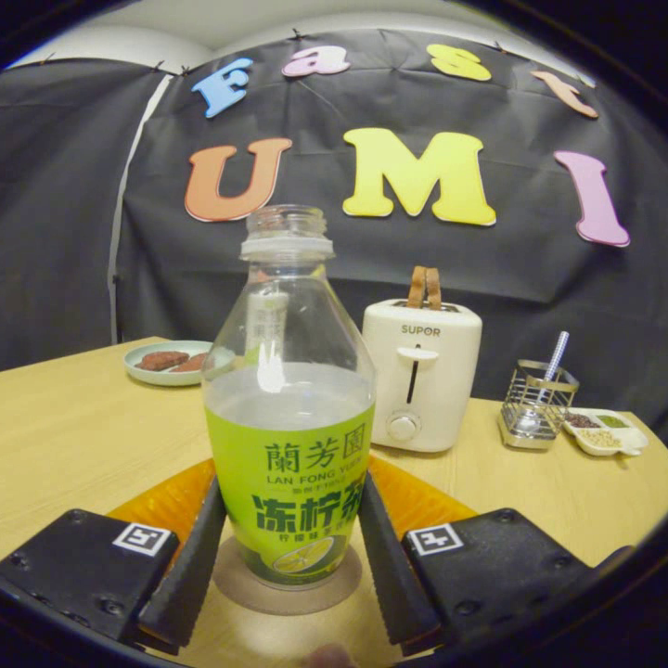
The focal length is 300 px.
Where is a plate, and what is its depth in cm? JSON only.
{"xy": [165, 378], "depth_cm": 45.8}
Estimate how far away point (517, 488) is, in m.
0.192
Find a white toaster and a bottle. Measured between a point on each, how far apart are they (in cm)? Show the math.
White toaster: at (421, 340), depth ~ 27.3 cm
Bottle: at (285, 369), depth ~ 9.2 cm
Gap in the image plane ~ 12.6 cm
Depth gap = 27.3 - 9.2 = 18.1 cm
Straight-line distance = sqrt(gap in the image plane**2 + depth gap**2) = sqrt(12.6**2 + 18.1**2) = 22.1 cm
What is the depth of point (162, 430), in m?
0.333
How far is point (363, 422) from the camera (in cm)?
9.8
